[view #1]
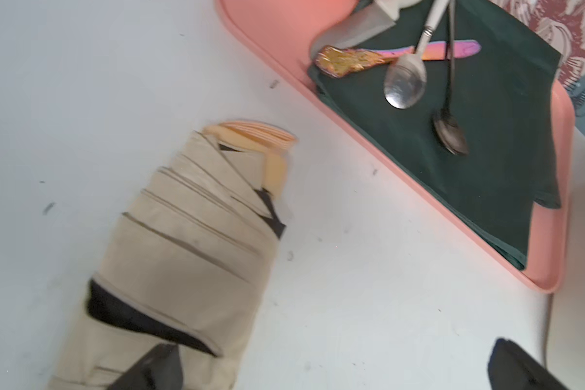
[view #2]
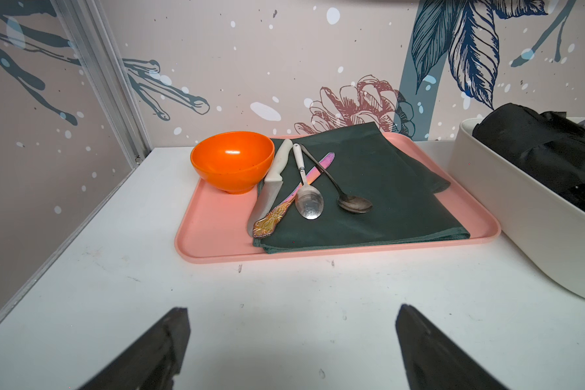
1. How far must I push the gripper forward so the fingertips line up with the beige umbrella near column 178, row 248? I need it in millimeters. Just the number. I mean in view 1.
47
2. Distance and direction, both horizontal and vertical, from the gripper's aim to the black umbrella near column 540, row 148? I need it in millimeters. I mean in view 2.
right by 258, up by 21
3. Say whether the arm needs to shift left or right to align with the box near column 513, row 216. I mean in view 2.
right
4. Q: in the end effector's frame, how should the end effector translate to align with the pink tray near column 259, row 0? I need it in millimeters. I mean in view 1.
left by 58, up by 83
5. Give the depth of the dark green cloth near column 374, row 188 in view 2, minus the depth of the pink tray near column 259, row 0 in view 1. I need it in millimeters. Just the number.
71
